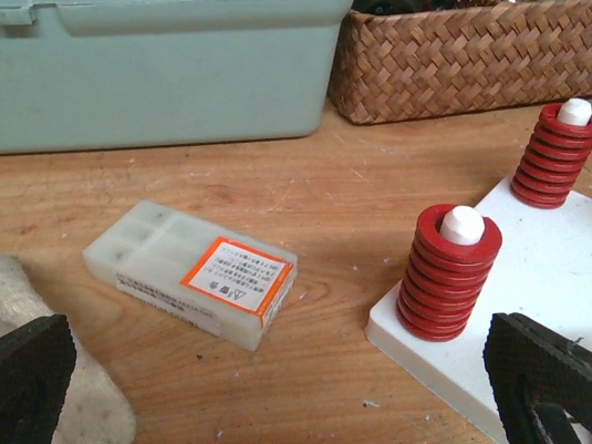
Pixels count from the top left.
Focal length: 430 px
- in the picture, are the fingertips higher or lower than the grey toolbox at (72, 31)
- Lower.
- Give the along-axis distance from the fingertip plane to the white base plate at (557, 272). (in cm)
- Approx. 9.7 cm.
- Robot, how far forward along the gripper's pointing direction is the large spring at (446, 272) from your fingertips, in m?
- Approx. 0.054 m.
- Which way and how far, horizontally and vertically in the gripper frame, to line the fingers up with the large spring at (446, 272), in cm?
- 6.0 cm right, 2.3 cm down.
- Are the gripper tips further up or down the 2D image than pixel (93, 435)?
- Up.
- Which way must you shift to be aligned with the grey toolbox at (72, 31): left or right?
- Left.
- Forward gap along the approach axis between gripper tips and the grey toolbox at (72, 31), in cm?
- Approx. 18.0 cm.
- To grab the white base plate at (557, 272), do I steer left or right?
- Right.
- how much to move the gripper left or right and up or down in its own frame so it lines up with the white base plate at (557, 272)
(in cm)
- 13.5 cm right, 5.6 cm down.
